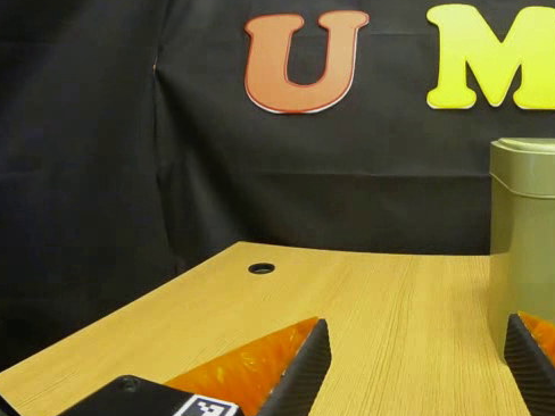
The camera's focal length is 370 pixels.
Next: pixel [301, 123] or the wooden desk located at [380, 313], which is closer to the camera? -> Of pixel [301, 123] and the wooden desk located at [380, 313], the shallower in depth is the wooden desk located at [380, 313].
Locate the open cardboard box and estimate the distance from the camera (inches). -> I don't see any open cardboard box in this image.
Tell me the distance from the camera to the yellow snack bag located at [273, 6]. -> I can't see the yellow snack bag here.
